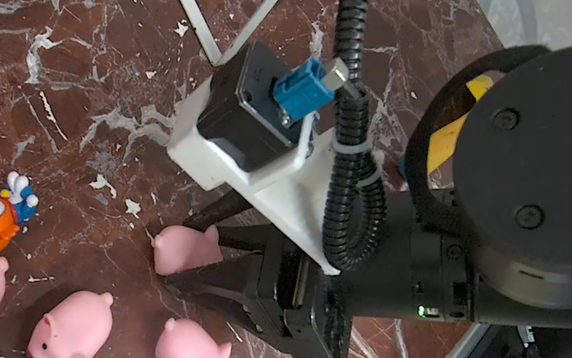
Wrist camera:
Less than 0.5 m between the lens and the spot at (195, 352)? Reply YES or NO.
YES
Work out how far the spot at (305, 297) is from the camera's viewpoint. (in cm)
Looks like 21.2 cm.
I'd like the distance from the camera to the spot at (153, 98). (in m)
I'd say 0.331 m.
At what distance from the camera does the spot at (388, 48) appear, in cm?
It's 52.0 cm away.
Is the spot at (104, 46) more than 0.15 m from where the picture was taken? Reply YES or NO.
YES
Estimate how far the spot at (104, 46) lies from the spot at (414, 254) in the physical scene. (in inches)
Around 9.1 in, point to point.
